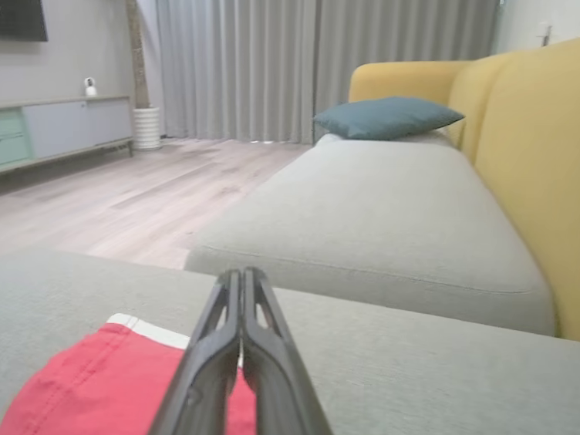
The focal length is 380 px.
lens-to-point (106, 213) distance: 1.78 m
deeper object, point (43, 129) vs point (483, 164): Point (43, 129)
viewer distance to point (32, 116): 2.16 m
point (114, 243) minus point (549, 125) depth: 0.67 m
point (250, 15) camera range: 3.64 m
